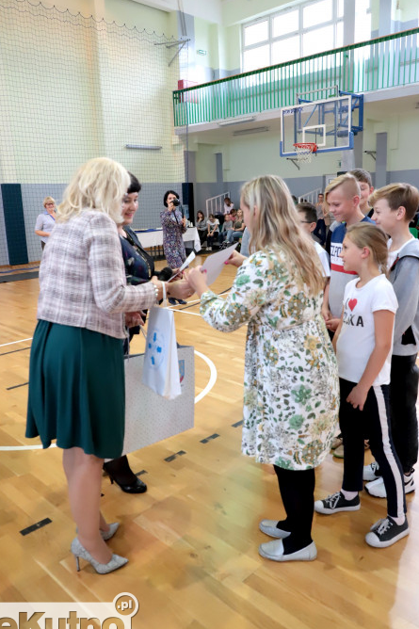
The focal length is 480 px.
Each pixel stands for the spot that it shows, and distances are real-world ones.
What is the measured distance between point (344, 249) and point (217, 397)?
187cm

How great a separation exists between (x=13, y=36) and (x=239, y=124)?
218 inches

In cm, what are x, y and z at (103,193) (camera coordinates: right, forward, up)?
(-35, 158, 40)

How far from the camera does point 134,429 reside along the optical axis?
197 centimetres

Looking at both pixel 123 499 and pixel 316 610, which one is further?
pixel 123 499

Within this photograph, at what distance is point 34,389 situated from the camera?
1.67 m

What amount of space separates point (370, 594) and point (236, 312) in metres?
1.12

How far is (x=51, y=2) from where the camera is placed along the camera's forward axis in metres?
11.0

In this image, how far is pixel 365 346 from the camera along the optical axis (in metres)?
1.90

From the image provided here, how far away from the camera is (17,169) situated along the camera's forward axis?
1068 centimetres

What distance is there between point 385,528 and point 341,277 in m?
1.20

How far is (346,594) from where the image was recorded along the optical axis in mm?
1715

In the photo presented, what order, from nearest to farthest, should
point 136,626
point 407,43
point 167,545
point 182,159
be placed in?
point 136,626 < point 167,545 < point 407,43 < point 182,159

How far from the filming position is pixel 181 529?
6.97 feet

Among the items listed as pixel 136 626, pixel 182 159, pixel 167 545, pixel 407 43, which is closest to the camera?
pixel 136 626

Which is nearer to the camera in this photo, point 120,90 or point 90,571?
point 90,571

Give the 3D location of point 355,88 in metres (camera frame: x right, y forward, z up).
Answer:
(3.37, 10.88, 5.21)

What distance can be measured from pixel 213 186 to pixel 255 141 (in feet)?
6.88

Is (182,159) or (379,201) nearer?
(379,201)

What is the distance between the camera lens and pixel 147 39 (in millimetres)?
12808

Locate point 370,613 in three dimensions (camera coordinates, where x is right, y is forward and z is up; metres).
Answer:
(0.54, 1.64, -1.00)

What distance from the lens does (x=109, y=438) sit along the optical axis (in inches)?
66.0

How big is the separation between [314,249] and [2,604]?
5.46ft
